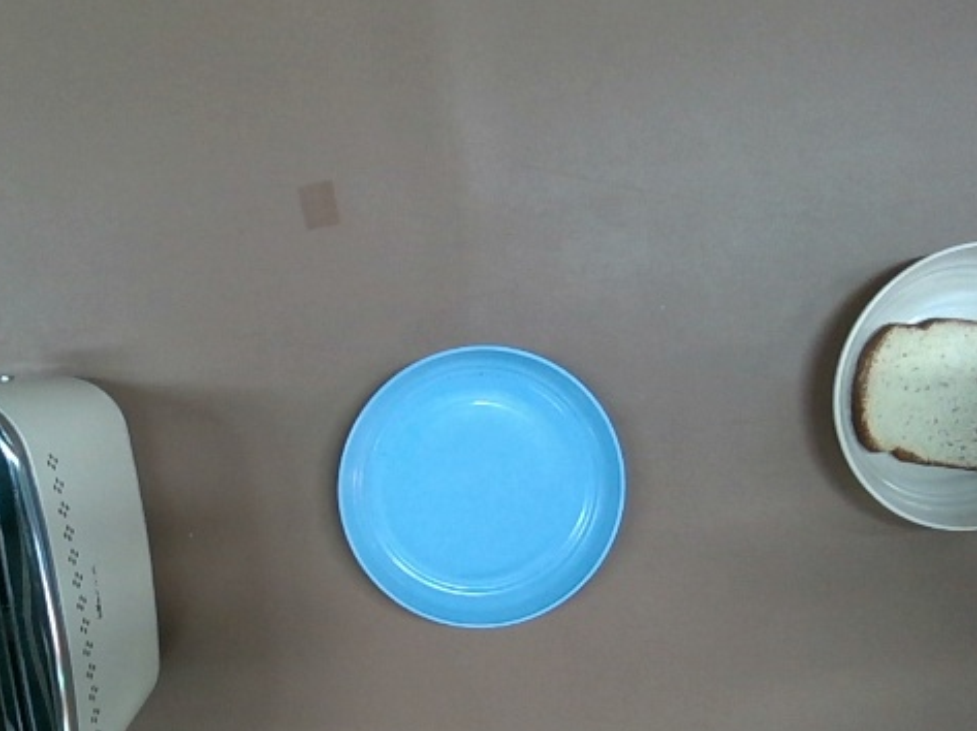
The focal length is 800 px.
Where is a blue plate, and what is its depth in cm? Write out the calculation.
Position in the image: (482, 478)
Edge pixels: (339, 487), (624, 487)
Size in pixels = 624 - 339 = 285 px
Physical size ~ 20.0 cm
Distance from the camera = focal length * physical size / size in pixels = 800 * 20.0 / 285 = 56.1 cm
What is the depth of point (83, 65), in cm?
53.7
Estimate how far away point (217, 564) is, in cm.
58.7
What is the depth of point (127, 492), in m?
0.538
